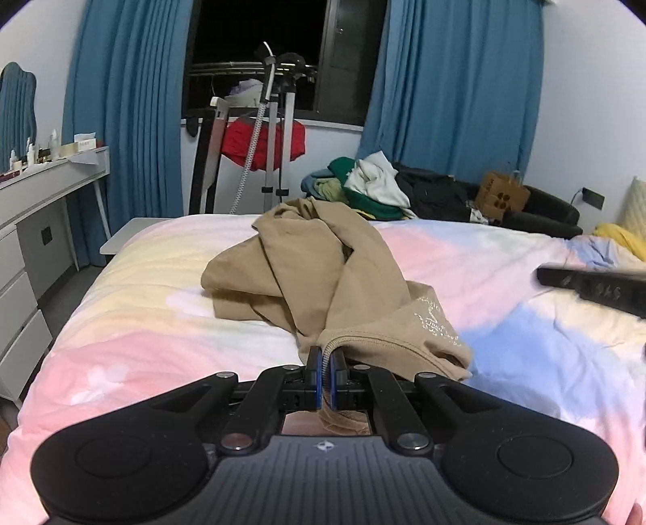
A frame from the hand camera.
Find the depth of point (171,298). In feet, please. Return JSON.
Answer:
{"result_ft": 1.1}
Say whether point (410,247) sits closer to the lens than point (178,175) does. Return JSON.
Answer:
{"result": true}
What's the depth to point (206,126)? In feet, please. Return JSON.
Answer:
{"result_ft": 2.7}
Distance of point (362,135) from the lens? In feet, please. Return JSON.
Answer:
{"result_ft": 5.3}
